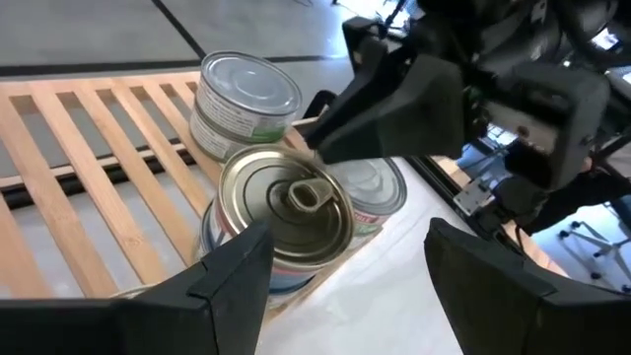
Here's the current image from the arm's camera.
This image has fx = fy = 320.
What's the remaining forward stroke to the grey-topped can at (248, 98)? I need it in mm. Say it as you would aloud.
=> One hundred sixty-five millimetres
how much do we translate the arm in the plane perpendicular to the gripper's axis to target the grey-topped can at (248, 98)
I need it in mm. Say it as you would aloud.
=> Left sixty-six millimetres, up thirty millimetres
